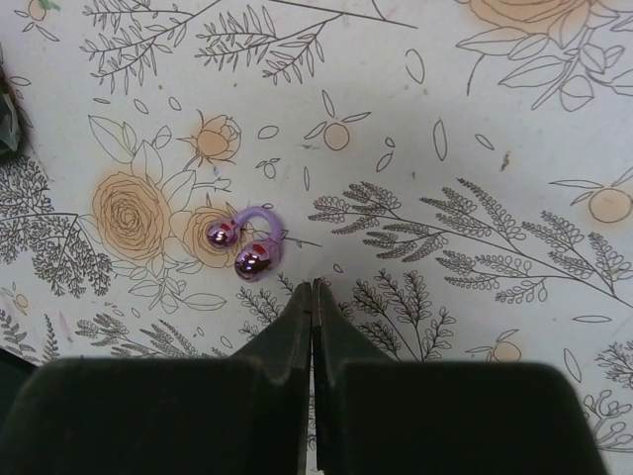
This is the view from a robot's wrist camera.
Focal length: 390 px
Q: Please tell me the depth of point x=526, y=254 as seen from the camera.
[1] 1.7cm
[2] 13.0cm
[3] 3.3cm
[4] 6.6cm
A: [2] 13.0cm
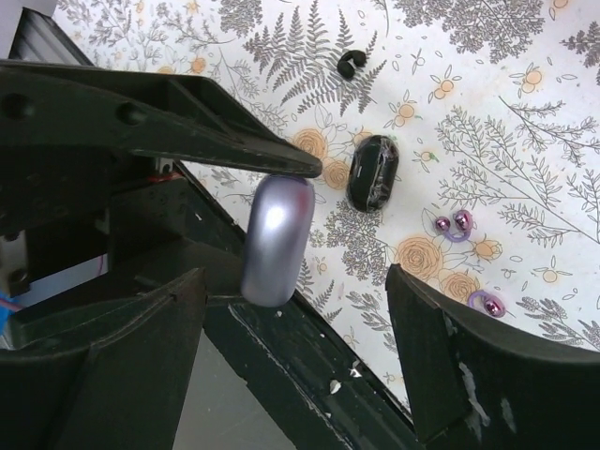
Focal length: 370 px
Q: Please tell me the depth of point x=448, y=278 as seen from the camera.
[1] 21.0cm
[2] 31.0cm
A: [2] 31.0cm
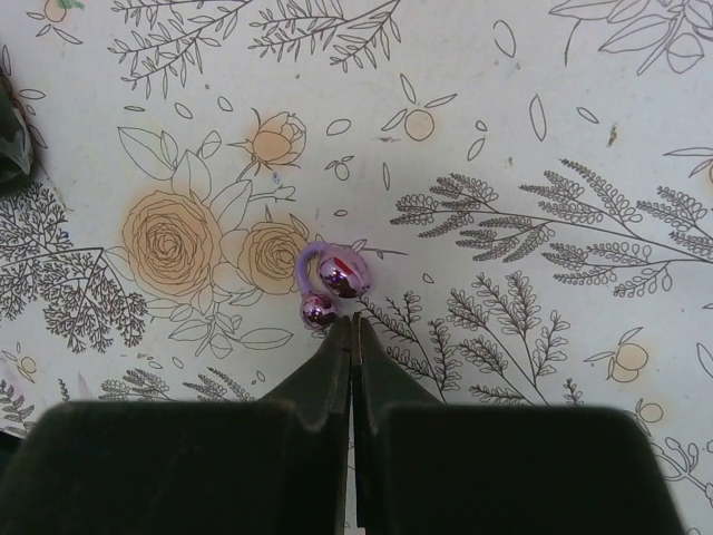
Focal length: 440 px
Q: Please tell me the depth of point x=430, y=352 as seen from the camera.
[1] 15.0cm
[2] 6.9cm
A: [1] 15.0cm
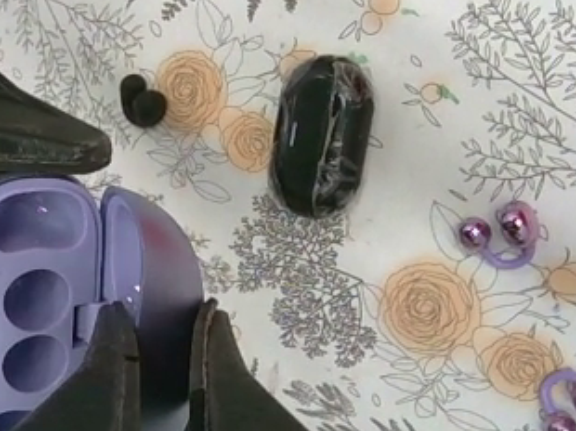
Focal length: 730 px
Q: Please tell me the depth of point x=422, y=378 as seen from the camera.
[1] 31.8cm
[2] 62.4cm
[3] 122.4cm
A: [1] 31.8cm
